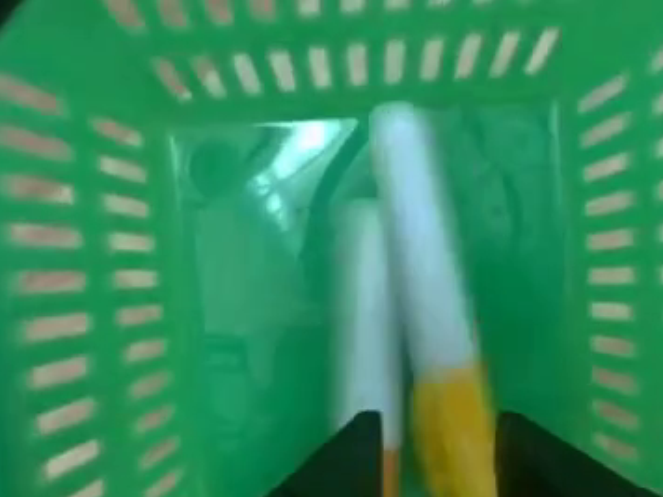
<question>Report the horizontal and vertical correction that brings the gripper in line with the yellow-capped marker located at <434, 350>. Answer in centimetres. Count right and up as positive.</question>
<answer>[-0.1, 1.5]</answer>
<question>What's the distance to the yellow-capped marker located at <434, 350> from the camera position? Answer in centimetres.</question>
<answer>11.2</answer>
